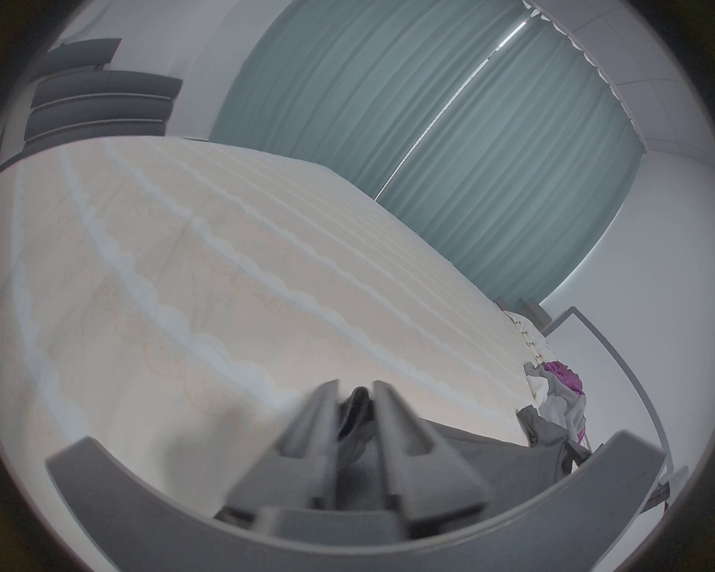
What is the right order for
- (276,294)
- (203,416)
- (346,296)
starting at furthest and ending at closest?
(346,296)
(276,294)
(203,416)

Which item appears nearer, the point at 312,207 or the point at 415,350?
the point at 415,350

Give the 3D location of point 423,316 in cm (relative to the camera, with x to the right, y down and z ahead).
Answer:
(10.0, 4.6, 27.9)

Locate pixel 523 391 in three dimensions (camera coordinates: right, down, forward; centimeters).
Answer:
(38.9, 24.9, 33.0)

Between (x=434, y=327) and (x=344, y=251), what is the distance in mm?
173

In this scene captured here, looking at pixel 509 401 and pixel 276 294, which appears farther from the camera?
pixel 509 401

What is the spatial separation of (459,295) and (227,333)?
1.926 feet

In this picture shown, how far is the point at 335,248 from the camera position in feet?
0.864

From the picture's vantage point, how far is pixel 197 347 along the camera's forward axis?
8.3cm

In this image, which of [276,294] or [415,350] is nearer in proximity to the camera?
[276,294]

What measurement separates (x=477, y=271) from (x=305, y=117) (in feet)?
5.873

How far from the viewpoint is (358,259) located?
0.933ft

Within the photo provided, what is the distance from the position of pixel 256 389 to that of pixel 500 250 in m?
1.705

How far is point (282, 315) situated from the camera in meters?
0.135

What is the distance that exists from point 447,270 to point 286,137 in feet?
4.906

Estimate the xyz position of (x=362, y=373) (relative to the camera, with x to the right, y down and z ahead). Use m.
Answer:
(0.004, 0.067, 0.139)

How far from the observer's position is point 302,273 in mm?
184

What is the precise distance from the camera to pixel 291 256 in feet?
0.635

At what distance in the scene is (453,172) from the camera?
1125 millimetres

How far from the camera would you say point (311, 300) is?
164mm

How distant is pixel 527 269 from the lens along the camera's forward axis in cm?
130.0

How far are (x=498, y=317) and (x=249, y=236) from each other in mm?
1063

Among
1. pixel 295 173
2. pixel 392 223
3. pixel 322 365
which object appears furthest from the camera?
pixel 392 223
